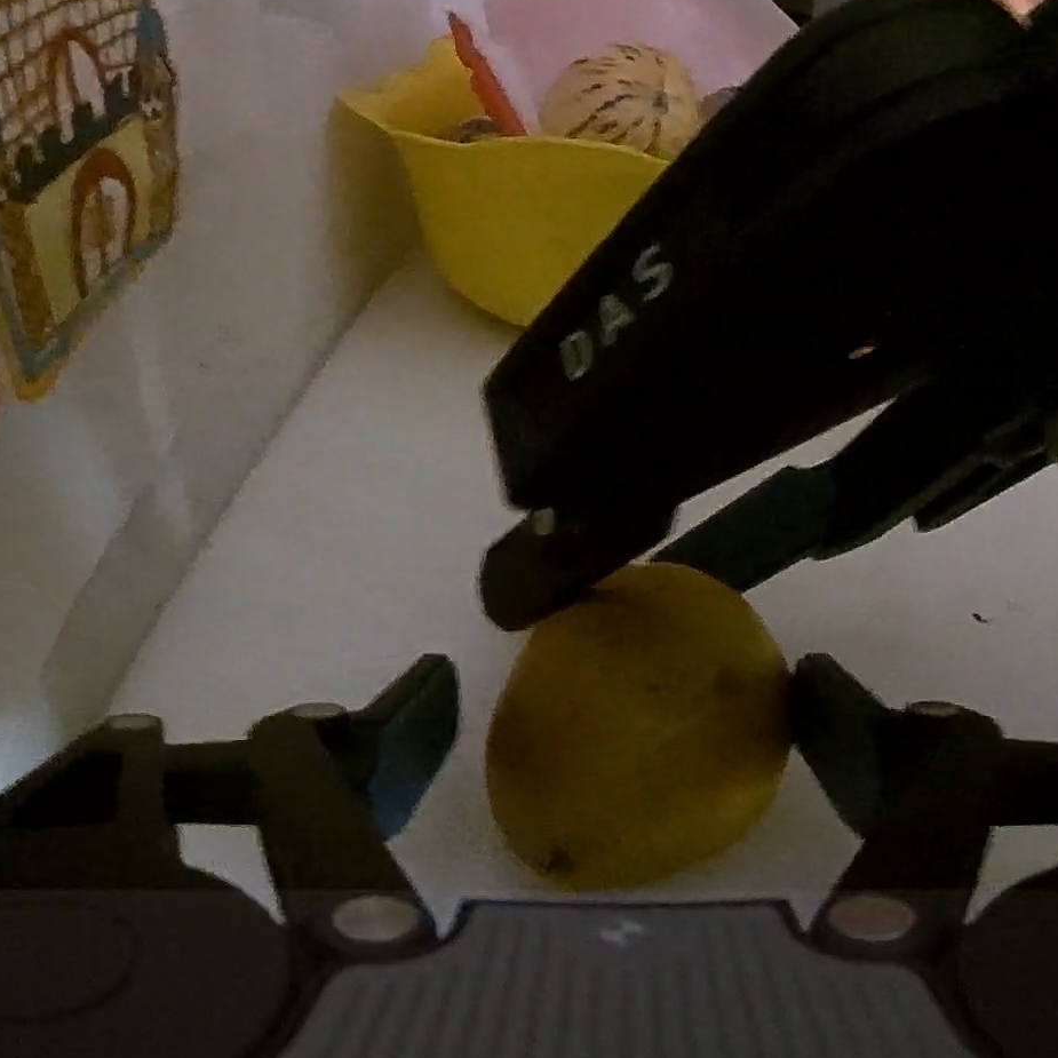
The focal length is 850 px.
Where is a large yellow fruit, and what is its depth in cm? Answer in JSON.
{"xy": [638, 733], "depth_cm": 12.8}
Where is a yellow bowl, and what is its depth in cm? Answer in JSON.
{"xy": [511, 212], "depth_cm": 27.6}
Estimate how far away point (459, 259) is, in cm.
31.1
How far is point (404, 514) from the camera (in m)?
0.244
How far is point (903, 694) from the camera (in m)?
0.203
